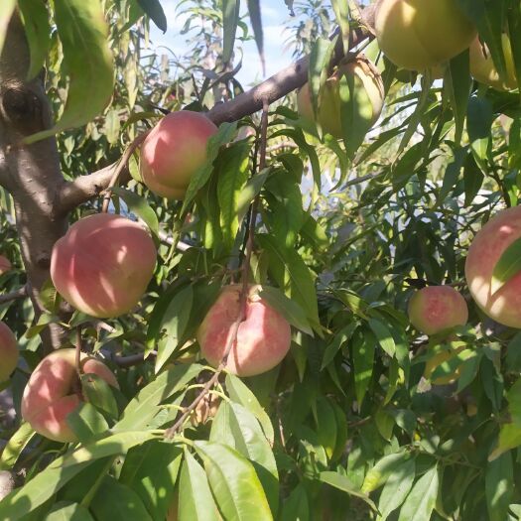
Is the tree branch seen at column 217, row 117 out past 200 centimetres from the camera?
No.

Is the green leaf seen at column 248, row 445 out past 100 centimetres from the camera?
No.

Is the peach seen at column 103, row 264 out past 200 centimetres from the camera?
No.

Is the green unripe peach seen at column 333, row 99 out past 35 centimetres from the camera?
Yes.

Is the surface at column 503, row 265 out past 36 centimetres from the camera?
Yes.

